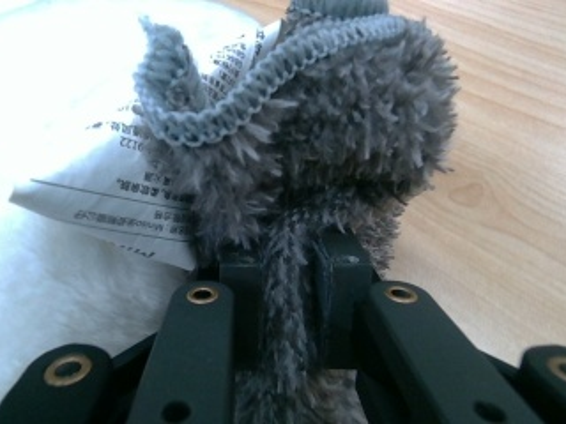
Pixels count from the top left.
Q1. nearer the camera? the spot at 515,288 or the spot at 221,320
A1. spot at 221,320

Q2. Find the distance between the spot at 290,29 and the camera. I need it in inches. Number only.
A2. 3.1

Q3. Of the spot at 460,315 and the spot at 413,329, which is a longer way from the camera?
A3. spot at 460,315

